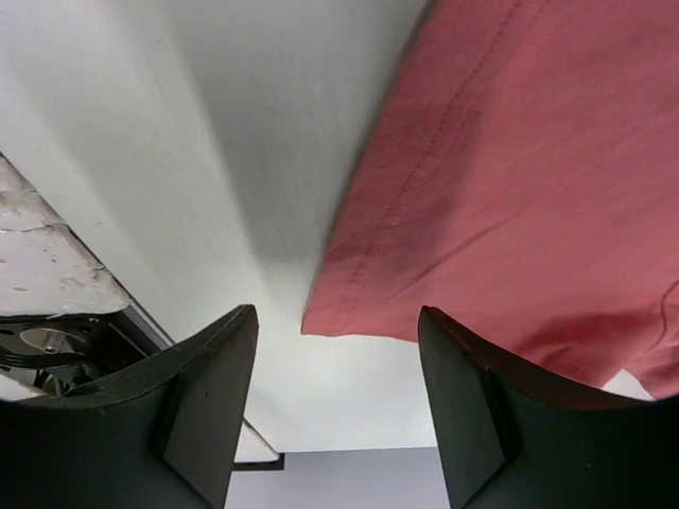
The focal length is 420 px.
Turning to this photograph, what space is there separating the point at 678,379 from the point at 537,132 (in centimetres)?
22.7

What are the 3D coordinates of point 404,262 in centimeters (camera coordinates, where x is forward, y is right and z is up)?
(17.0, 2.8, -0.4)

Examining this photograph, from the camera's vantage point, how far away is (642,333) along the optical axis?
20.3 cm

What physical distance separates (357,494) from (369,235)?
0.45m

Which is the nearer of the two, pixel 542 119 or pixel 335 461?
pixel 542 119

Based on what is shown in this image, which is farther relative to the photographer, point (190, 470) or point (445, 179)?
point (445, 179)

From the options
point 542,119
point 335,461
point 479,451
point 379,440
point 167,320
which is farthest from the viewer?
point 335,461

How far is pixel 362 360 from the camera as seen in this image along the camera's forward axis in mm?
256

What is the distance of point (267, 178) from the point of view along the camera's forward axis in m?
0.13

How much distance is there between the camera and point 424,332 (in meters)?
0.14

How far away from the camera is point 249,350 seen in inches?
5.37

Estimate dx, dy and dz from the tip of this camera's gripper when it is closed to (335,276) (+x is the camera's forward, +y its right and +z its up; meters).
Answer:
(0.028, 0.000, 0.011)

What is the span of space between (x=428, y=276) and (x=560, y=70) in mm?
96

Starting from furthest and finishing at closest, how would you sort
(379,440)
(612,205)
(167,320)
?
(379,440), (167,320), (612,205)

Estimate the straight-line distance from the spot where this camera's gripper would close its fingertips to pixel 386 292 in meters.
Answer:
0.05

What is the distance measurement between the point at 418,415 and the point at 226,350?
0.30 metres

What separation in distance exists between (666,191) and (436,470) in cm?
46.4

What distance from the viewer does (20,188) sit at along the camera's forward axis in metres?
0.13

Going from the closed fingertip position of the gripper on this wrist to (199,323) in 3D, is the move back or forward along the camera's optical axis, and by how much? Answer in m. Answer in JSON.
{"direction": "forward", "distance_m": 0.063}

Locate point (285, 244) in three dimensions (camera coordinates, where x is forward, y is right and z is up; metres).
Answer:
(0.160, -0.019, 0.003)

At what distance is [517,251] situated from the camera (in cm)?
16.5

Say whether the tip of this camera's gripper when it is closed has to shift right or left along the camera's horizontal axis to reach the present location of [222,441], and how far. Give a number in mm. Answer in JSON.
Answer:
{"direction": "left", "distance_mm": 29}

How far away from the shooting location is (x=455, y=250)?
0.16 meters

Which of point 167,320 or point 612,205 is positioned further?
point 167,320

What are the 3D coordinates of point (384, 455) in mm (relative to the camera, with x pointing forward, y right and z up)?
(516, 61, -252)

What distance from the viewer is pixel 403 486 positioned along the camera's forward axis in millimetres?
497

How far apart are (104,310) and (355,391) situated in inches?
7.28
